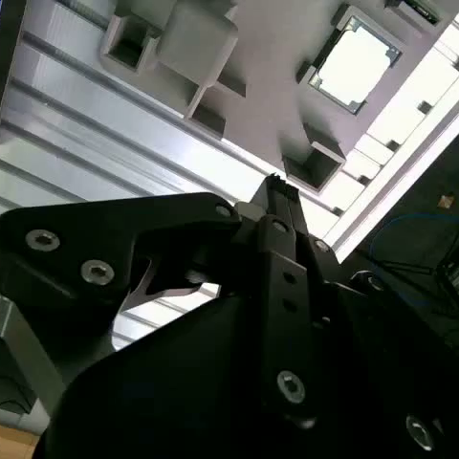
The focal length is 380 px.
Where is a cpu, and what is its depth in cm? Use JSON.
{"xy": [353, 66], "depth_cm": 28.1}
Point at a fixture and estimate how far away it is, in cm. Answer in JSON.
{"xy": [255, 77], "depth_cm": 29.9}
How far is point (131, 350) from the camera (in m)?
0.07
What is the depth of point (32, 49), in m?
0.29
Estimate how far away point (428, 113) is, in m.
0.32
